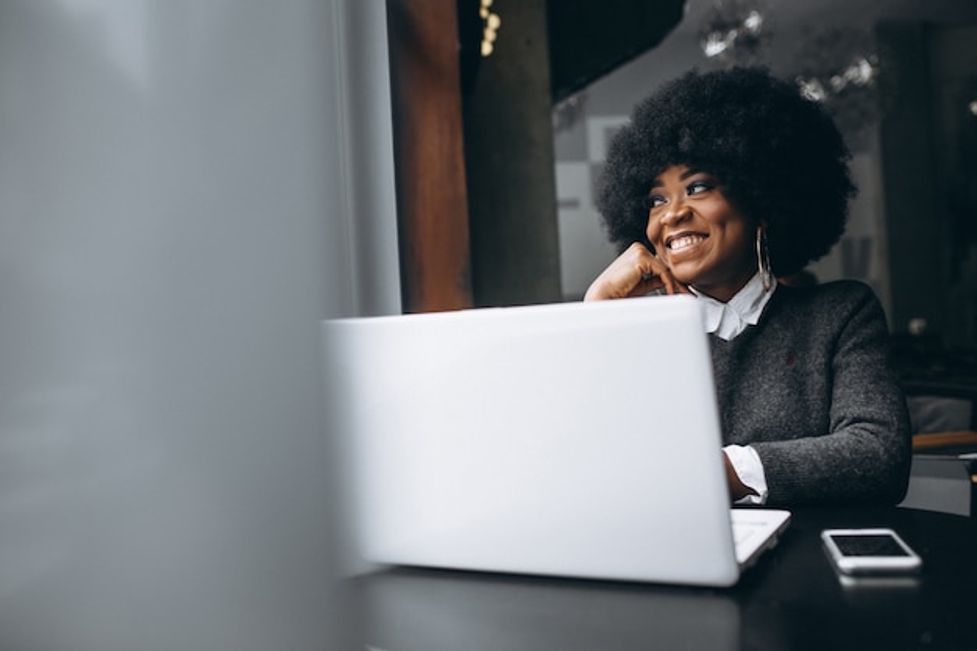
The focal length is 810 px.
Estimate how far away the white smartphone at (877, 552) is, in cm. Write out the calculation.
Edges: (829, 555), (918, 554)
Real size parallel to the image plane ≈ 8.6 cm
Apparent size = √((918 − 829)² + (555 − 554)²) = 89 px
Depth = focal length × real size ÷ apparent size = 810 × 8.6 ÷ 89 = 78.3 cm
